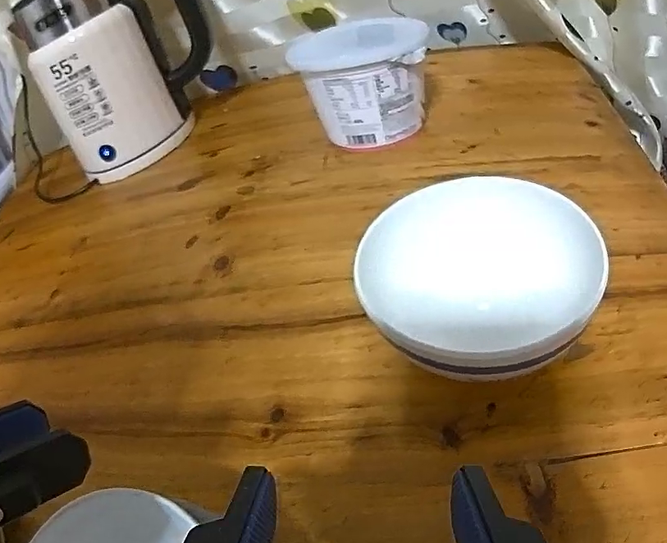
* **the surface at (406, 460) range from camera:** 21 cm
* **nearer item, the surface at (49, 35) vs the surface at (288, 264):** the surface at (288, 264)
* **the surface at (423, 326) distance from viewpoint:** 21 cm
